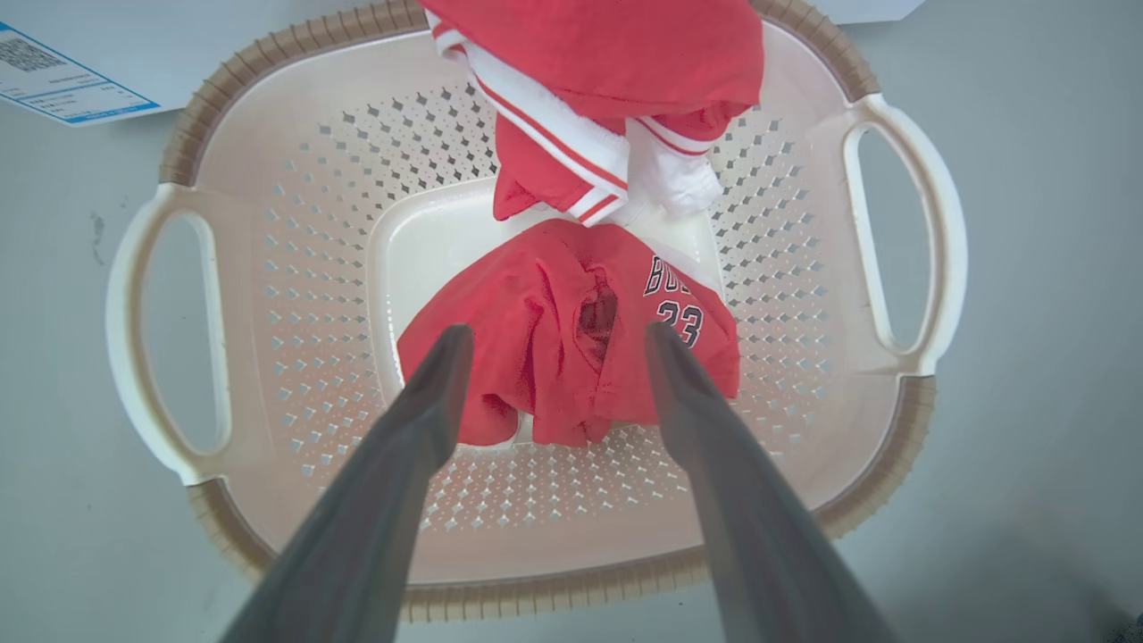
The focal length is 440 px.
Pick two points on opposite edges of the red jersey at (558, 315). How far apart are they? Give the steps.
True size ≈ 14.0 cm
Edges: (529, 227), (600, 440)
Apparent size = √((600 - 529)² + (440 - 227)²) = 225 px
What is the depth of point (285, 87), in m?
0.20
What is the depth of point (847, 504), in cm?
16.8
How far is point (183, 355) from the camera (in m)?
0.32
